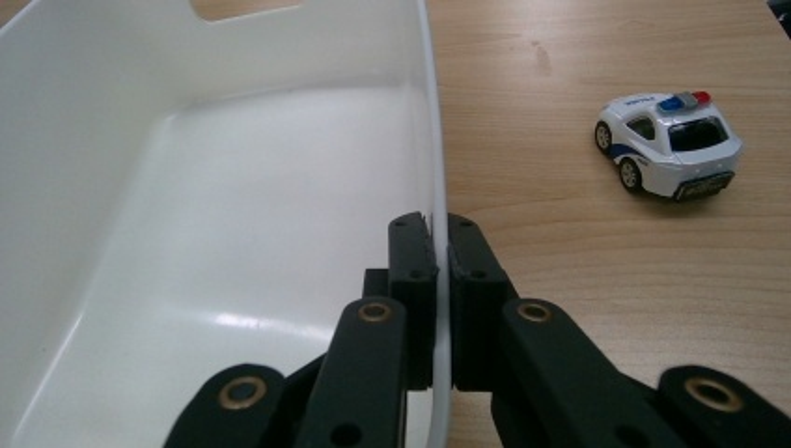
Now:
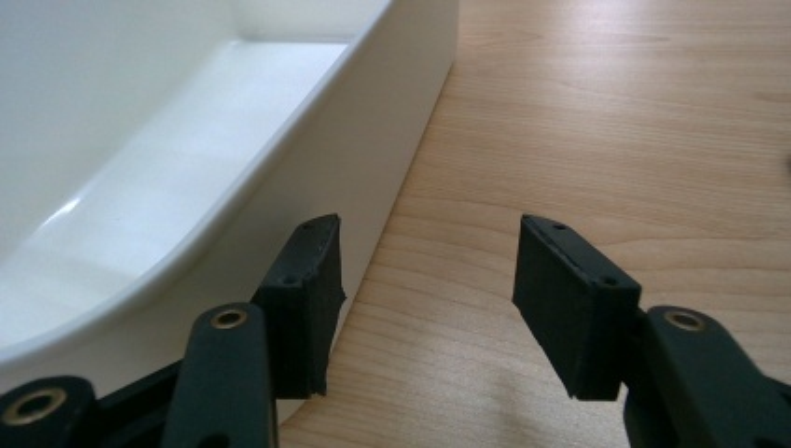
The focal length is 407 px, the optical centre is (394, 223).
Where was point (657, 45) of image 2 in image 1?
[511, 41]
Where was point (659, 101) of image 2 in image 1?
[507, 92]
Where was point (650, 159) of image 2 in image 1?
[494, 142]
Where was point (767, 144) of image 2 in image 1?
[581, 121]
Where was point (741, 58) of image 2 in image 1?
[573, 48]
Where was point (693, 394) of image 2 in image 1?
on the gripper
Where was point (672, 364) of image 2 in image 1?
on the gripper
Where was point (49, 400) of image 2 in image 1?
on the gripper
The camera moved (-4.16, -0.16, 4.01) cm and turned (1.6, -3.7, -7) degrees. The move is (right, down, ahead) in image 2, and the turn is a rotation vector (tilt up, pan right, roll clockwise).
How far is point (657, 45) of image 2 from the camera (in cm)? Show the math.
Match in image 1: (511, 41)
Lens distortion: small
Without the rotation = (511, 41) rotated by (-1.6, 3.7, 7) degrees = (559, 68)
Parallax in x = 559 - 657 = -98 px
Pixels from centre = 559 - 394 = 165 px
Depth = (focal length * move right - pixels from centre * move ahead) / parallax = (407 * (-4.16) - 165 * 4.01) / (-98) = (-1693.12 - 661.65) / (-98) = -2354.77 / (-98) = 24.0 cm
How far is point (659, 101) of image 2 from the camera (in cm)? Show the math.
Match in image 1: (507, 92)
Lens distortion: small
Without the rotation = (507, 92) rotated by (-1.6, 3.7, 7) degrees = (550, 118)
Parallax in x = 550 - 659 = -109 px
Pixels from centre = 550 - 394 = 156 px
Depth = (focal length * move right - pixels from centre * move ahead) / parallax = (407 * (-4.16) - 156 * 4.01) / (-109) = (-1693.12 - 625.56) / (-109) = -2318.68 / (-109) = 21.3 cm
